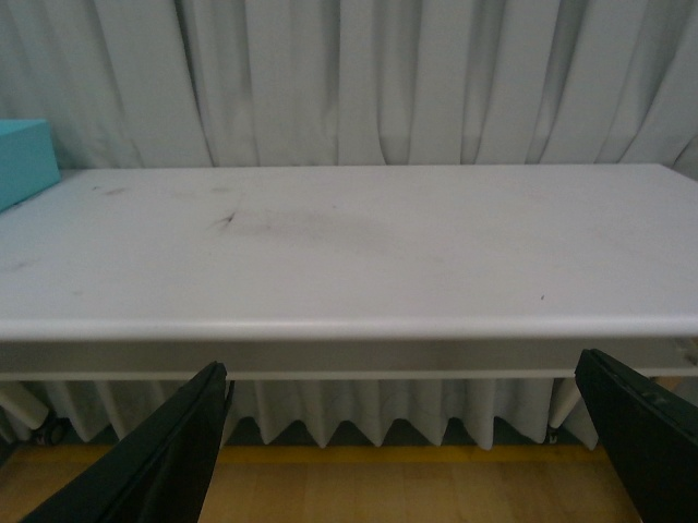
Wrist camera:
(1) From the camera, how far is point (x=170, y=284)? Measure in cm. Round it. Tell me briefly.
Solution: Point (x=170, y=284) appears at a camera distance of 47 cm.
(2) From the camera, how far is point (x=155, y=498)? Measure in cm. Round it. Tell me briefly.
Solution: Point (x=155, y=498) appears at a camera distance of 7 cm.
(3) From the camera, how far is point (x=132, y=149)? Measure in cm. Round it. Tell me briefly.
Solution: Point (x=132, y=149) appears at a camera distance of 73 cm.
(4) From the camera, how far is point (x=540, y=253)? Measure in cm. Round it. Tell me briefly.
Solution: Point (x=540, y=253) appears at a camera distance of 51 cm.
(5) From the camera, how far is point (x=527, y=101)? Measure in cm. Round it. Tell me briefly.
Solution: Point (x=527, y=101) appears at a camera distance of 68 cm.
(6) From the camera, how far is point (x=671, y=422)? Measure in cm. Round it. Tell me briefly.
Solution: Point (x=671, y=422) appears at a camera distance of 7 cm.
